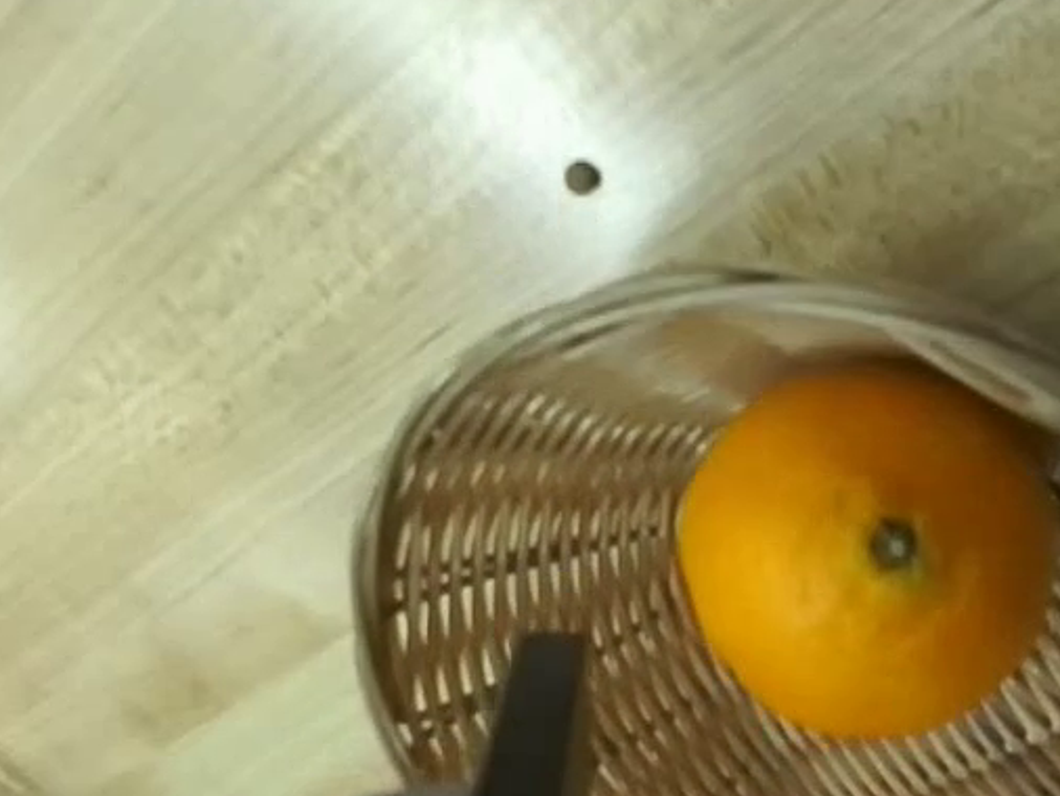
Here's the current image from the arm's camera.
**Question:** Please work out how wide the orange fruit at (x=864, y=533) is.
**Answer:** 5.5 cm

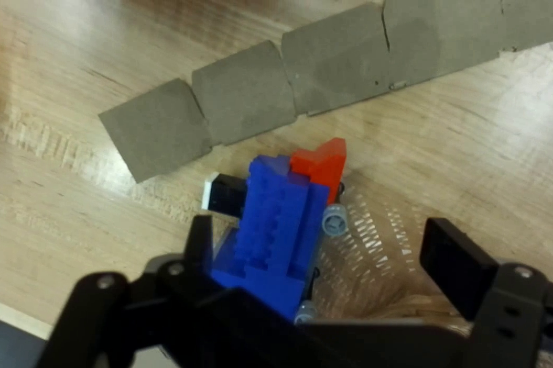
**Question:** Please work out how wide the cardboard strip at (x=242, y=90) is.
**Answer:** 4.9 cm

